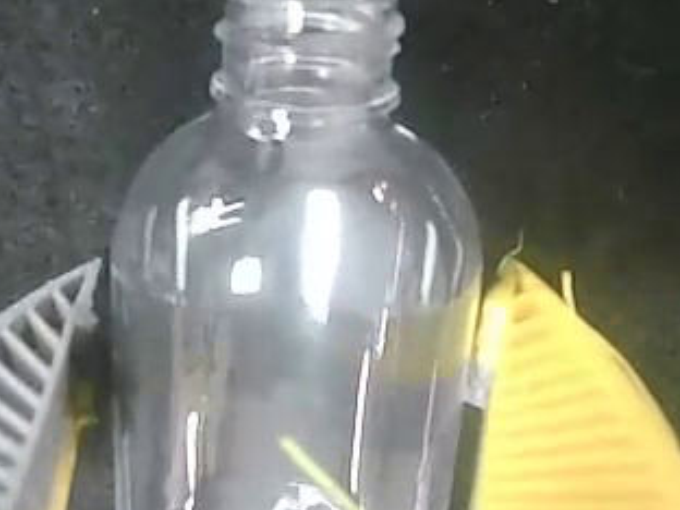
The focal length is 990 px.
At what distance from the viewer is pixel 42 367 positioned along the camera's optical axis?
0.11 m

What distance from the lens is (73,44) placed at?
0.414 feet

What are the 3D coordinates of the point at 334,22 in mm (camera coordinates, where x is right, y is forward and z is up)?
(0, 104, 25)

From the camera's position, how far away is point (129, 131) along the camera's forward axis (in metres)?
0.13

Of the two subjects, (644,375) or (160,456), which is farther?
(644,375)

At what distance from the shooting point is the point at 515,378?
112 millimetres

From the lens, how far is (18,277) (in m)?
0.14

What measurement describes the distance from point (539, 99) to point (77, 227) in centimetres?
6.5

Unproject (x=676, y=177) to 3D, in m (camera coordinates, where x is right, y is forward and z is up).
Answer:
(0.044, 0.135, 0.010)

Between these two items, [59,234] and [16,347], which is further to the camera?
[59,234]

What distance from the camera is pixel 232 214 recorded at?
10.6 centimetres

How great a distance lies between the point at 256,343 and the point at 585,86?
0.186 feet

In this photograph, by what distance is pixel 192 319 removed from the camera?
10.6 centimetres

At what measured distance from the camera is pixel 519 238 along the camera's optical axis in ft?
0.46

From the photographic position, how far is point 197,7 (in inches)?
4.90

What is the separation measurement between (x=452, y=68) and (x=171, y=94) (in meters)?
0.04

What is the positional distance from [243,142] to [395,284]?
22 millimetres

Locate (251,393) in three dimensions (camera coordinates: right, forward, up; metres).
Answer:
(-0.009, 0.107, -0.015)

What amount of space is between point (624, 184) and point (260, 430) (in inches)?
2.39

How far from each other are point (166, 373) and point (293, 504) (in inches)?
0.78

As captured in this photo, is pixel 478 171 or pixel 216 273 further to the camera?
pixel 478 171
